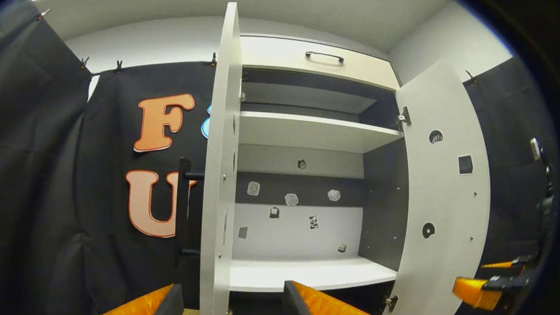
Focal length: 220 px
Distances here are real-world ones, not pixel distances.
point <146, 90> to point <384, 261> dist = 54.3 inches
point <130, 183> depth (from camera) = 32.1 inches
point <313, 99> distance to camera = 33.2 inches
point <384, 261> camera range = 21.0 inches
estimated depth of point <142, 119> = 36.5 inches
